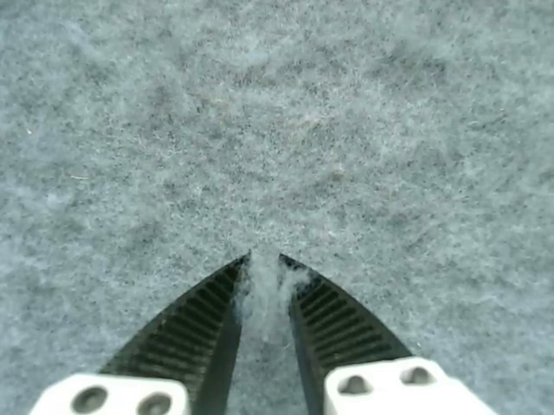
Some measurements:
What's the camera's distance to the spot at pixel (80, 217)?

Approximately 14.2 cm.

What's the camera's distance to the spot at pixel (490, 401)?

Approximately 13.4 cm.

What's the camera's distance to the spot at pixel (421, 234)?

Approximately 14.0 cm.

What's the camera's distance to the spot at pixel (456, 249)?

Approximately 13.9 cm.

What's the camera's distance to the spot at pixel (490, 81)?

Approximately 14.4 cm.

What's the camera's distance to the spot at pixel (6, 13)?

Approximately 14.9 cm.

